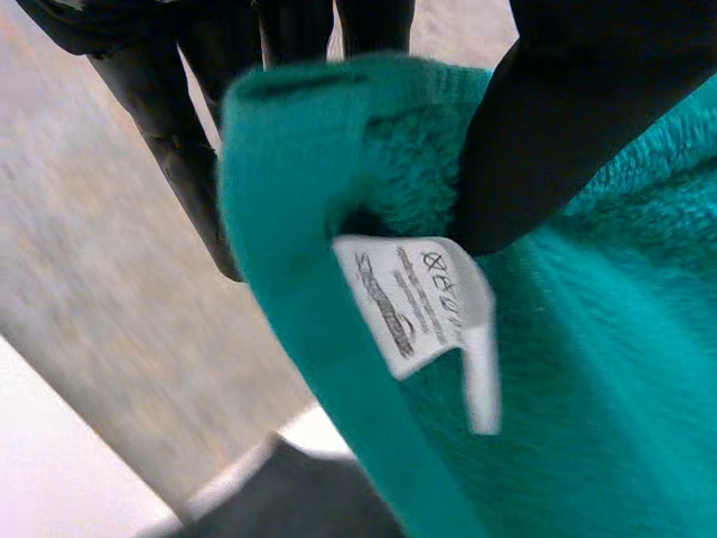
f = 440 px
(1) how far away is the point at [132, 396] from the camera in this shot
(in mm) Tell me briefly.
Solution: 574mm.
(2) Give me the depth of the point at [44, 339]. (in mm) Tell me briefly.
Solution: Close to 535mm.
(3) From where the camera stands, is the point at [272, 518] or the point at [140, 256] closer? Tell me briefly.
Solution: The point at [272, 518] is closer.
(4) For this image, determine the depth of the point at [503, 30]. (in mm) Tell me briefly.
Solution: The point at [503, 30] sits about 641mm away.
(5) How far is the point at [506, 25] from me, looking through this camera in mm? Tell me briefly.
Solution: The depth is 641mm.
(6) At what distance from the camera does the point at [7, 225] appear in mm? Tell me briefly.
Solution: Depth: 507mm.
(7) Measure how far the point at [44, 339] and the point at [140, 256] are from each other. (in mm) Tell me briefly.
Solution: Straight line: 152mm.
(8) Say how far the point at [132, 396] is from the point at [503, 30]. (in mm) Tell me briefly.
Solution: 730mm
